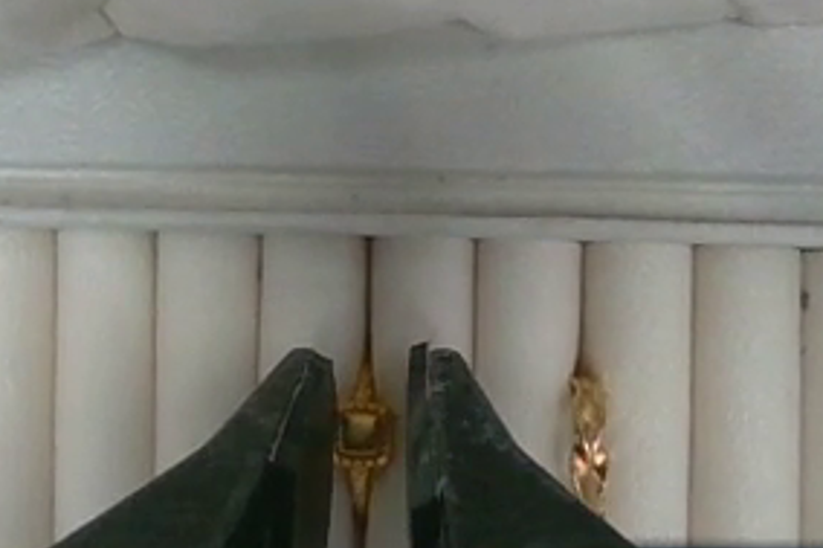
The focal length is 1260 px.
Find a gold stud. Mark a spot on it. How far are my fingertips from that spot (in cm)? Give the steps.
Where the fingertips would meet: at (361, 376), depth: about 14.9 cm
Gold stud: at (369, 430), depth: about 15.5 cm
Ahead = object depth - fingertip depth = 15.5 - 14.9 = 0.6 cm
Right of the fingertips: about 0.1 cm
Down from the fingertips: about 0.7 cm
Distance = sqrt(ahead^2 + right^2 + down^2) = sqrt(0.6^2 + 0.1^2 + 0.7^2) = 0.9 cm
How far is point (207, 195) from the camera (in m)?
0.148
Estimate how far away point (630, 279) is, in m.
0.155
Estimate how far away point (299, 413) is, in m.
0.121
